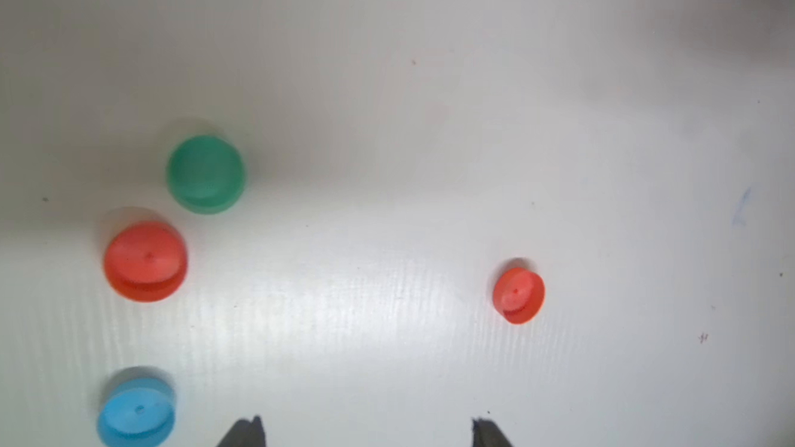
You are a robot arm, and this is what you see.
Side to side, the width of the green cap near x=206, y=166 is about 2.7 cm.
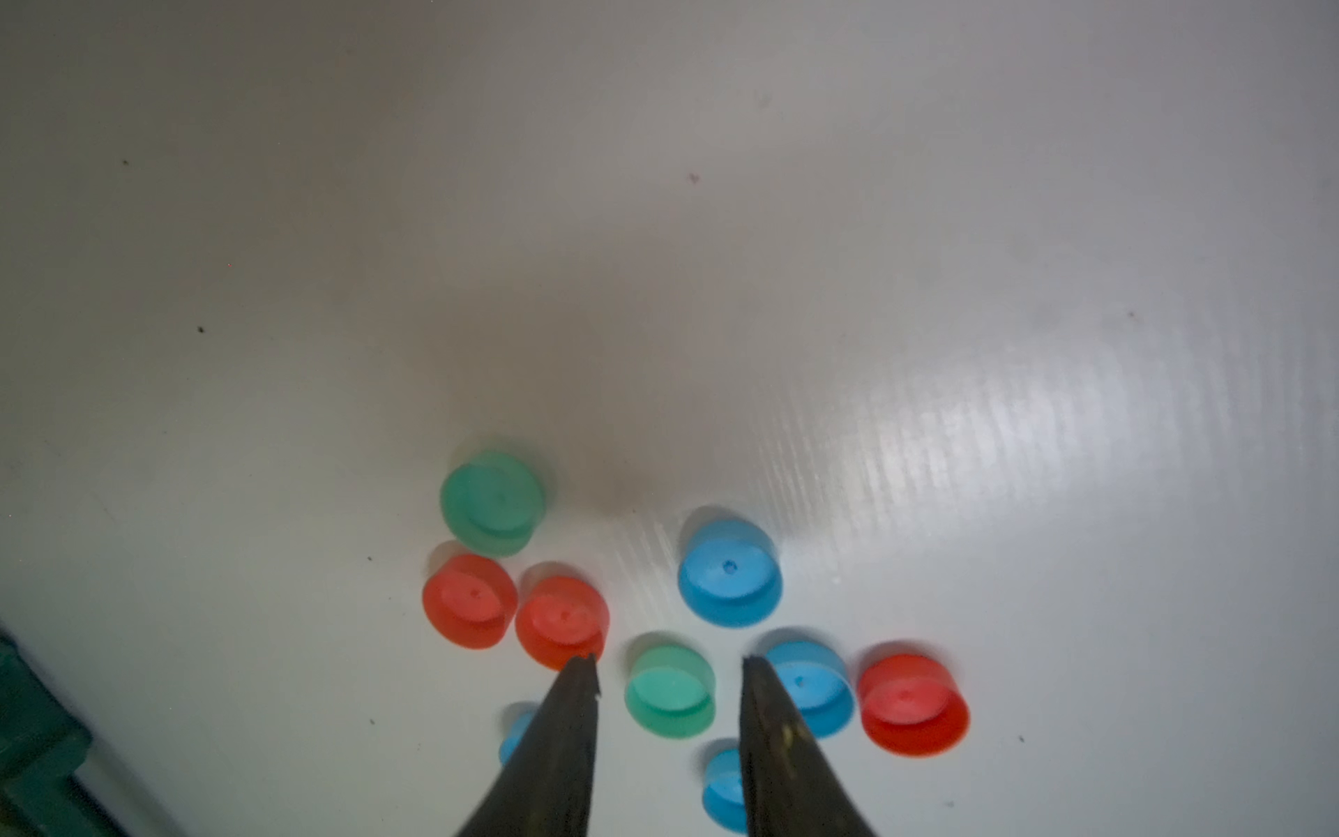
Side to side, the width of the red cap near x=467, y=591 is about 2.6 cm.
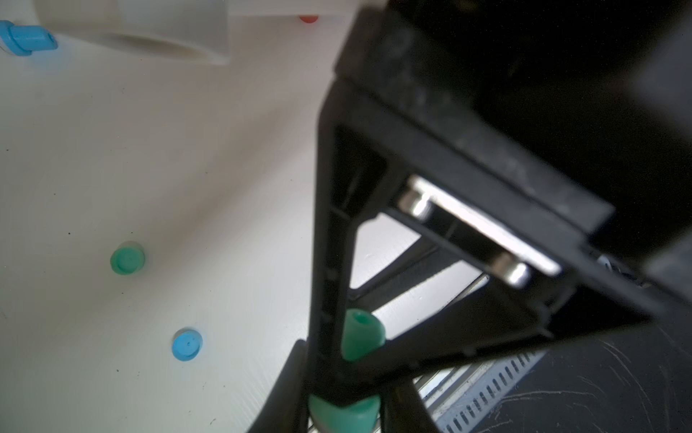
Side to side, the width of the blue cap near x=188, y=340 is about 2.7 cm.
